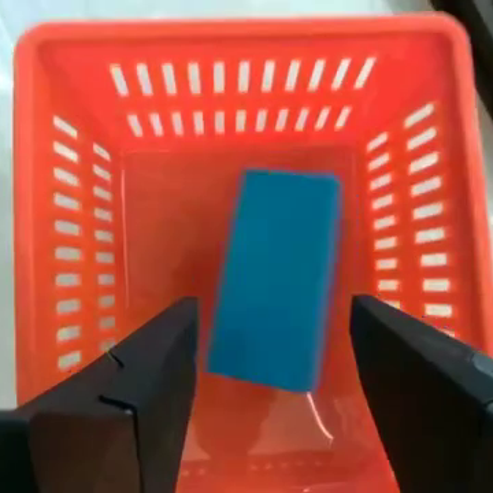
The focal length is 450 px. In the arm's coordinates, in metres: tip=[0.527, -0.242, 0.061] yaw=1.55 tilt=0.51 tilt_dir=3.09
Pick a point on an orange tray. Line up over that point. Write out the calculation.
Orange tray: pixel (69, 247)
Going straight down, the gripper lands at: (279, 317)
Gap right in the image ≈ -0.058 m
Gap up in the image ≈ 0.019 m
Image right, in the arm's axes = (cos(yaw), sin(yaw)) = (cos(1.55), sin(1.55)) = (0.021, 1.000)
Image up, in the arm's axes = (-sin(yaw), cos(yaw)) = (-1.000, 0.021)
Move = gap right × image right + gap up × image up = -0.058 × (0.021, 1.000) + 0.019 × (-1.000, 0.021) = (-0.020, -0.058) m
New position = tip + move = (0.527, -0.242) + (-0.020, -0.058) = (0.507, -0.300) m
Distance to move = √((-0.020)² + (-0.058)²) = 0.061 m
Lined up already (within 0.02 m)? 0.061 ≥ 0.02, so no
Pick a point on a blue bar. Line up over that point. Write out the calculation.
Blue bar: pixel (274, 278)
Going straight down, the gripper lands at: (279, 317)
Gap right in the image ≈ -0.002 m
Gap up in the image ≈ 0.011 m
Image right, in the arm's axes = (cos(yaw), sin(yaw)) = (cos(1.55), sin(1.55)) = (0.021, 1.000)
Image up, in the arm's axes = (-sin(yaw), cos(yaw)) = (-1.000, 0.021)
Move = gap right × image right + gap up × image up = -0.002 × (0.021, 1.000) + 0.011 × (-1.000, 0.021) = (-0.011, -0.002) m
New position = tip + move = (0.527, -0.242) + (-0.011, -0.002) = (0.516, -0.244) m
Distance to move = √((-0.011)² + (-0.002)²) = 0.011 m
Lined up already (within 0.02 m)? 0.011 < 0.02, so yes
